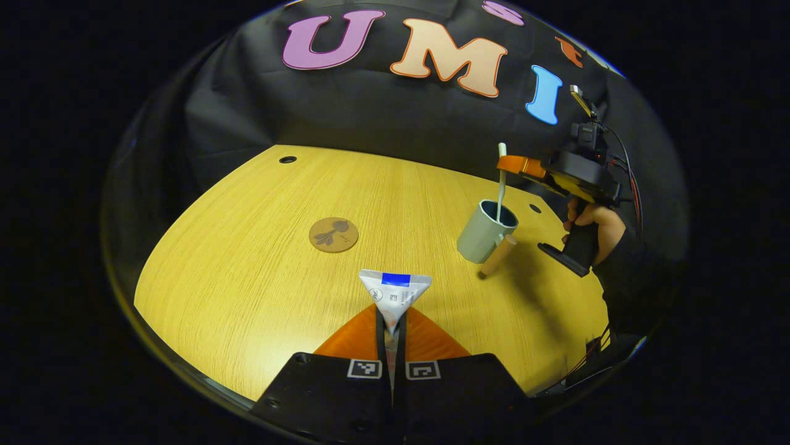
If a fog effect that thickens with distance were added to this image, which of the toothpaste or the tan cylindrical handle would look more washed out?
the tan cylindrical handle
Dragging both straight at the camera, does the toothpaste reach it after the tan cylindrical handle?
no
